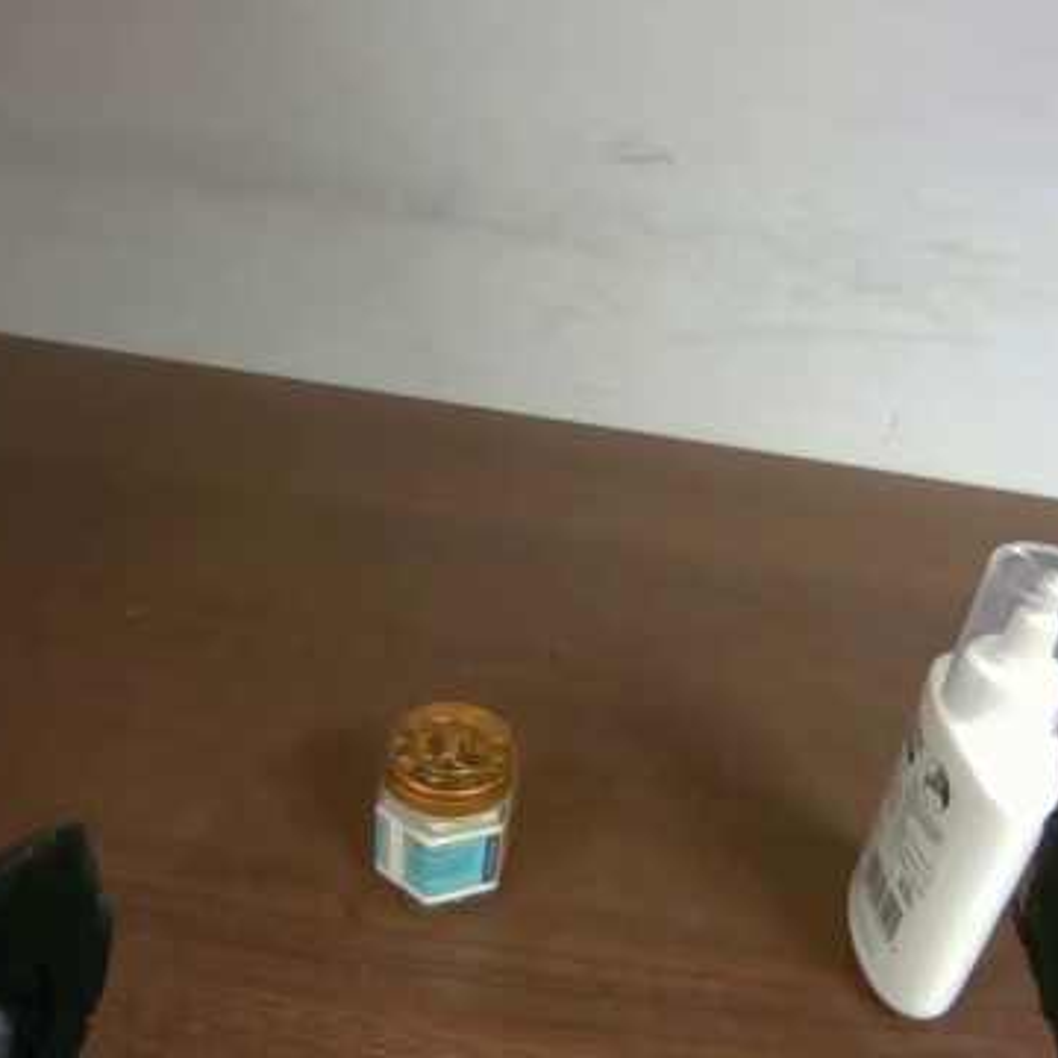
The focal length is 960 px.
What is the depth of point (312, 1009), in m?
0.258
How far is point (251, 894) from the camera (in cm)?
28.8
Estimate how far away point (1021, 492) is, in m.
0.626
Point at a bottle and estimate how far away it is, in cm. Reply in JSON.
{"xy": [974, 792], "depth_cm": 23.1}
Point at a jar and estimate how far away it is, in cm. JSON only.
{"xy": [451, 762], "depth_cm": 27.6}
